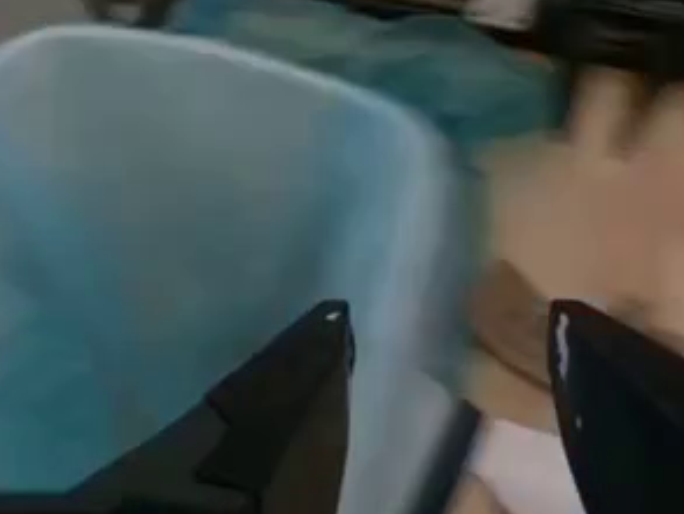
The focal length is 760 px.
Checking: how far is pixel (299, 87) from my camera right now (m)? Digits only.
0.284
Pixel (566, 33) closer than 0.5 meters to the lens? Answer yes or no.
No.
